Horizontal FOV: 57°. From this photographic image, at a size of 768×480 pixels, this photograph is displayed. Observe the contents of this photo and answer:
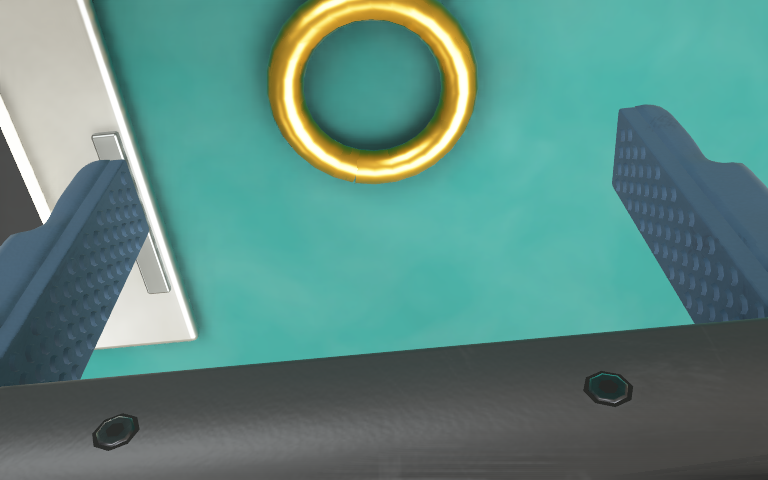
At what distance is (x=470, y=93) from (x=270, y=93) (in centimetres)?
5.7

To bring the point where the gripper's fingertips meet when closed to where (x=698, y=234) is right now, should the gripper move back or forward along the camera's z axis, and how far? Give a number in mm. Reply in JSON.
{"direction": "back", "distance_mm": 45}

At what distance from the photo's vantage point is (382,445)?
0.222ft

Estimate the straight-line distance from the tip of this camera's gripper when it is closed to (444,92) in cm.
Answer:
5.3

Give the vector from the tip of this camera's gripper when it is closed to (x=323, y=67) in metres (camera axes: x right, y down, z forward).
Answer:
(-0.015, -0.035, 0.043)

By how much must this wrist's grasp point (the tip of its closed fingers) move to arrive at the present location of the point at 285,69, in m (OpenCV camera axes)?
(-0.025, -0.031, 0.032)

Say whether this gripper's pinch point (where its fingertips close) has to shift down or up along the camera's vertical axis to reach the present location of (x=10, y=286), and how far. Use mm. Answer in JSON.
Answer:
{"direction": "down", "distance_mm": 24}

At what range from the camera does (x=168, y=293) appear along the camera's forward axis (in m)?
0.244

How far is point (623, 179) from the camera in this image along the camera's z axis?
156 mm

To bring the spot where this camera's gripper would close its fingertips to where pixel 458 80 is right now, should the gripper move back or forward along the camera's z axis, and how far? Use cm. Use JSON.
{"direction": "forward", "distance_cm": 3.5}

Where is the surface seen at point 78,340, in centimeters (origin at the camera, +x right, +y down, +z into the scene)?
(-5.6, 1.8, 12.9)

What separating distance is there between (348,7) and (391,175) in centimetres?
5.2

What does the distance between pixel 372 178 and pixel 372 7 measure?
5.2 centimetres

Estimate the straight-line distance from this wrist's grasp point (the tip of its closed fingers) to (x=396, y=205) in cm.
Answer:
7.1

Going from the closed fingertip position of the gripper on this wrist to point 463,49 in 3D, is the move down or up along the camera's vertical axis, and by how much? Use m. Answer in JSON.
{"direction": "up", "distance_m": 0.037}

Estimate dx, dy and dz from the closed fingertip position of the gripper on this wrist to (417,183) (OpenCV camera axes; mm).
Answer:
(13, -3, 66)

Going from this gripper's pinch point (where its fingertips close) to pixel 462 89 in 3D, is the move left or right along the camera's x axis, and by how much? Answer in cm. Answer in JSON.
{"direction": "right", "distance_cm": 2.5}

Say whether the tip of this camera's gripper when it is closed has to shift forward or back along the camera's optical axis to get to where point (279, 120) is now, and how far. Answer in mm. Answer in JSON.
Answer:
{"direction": "forward", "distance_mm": 42}

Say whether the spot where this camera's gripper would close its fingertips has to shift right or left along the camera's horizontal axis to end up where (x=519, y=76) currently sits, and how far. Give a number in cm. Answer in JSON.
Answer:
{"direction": "right", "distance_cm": 4.3}

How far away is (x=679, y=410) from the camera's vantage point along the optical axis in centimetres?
6.8
